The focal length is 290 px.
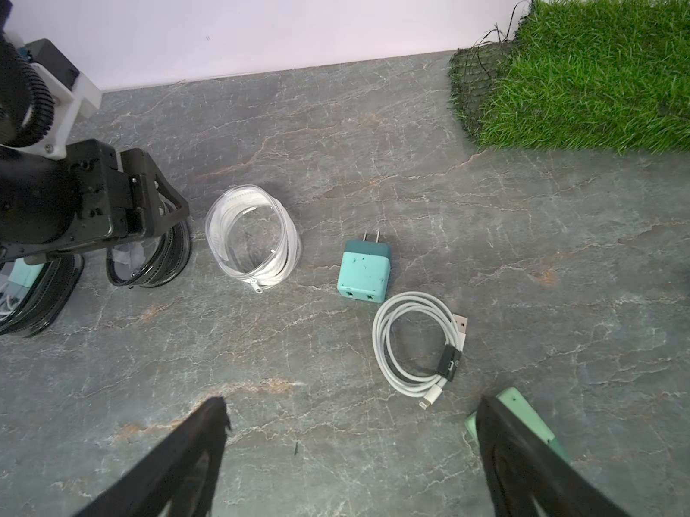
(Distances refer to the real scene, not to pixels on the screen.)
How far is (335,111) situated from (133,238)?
282mm

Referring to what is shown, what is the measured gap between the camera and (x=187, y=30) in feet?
1.456

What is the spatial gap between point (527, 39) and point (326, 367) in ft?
1.238

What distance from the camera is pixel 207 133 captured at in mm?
421

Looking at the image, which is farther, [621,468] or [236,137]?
[236,137]

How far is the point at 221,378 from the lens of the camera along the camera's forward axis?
266mm

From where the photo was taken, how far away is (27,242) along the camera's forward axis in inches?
6.96

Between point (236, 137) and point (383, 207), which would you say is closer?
point (383, 207)

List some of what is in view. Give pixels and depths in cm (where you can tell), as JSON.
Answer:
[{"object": "teal adapter", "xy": [365, 272], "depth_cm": 25.0}, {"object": "coiled white cable", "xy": [419, 345]}]

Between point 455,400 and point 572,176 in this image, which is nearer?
point 455,400

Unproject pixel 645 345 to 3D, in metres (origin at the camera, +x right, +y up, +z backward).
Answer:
(0.220, -0.060, -0.210)

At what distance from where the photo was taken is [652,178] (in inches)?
10.10

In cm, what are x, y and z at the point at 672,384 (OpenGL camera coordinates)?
(22.6, -8.1, -19.7)

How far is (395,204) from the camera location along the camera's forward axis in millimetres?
303

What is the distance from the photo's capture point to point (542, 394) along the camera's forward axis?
0.211 metres

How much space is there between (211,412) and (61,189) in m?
0.187

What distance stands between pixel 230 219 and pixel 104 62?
455 mm

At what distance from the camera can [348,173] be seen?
0.334 metres
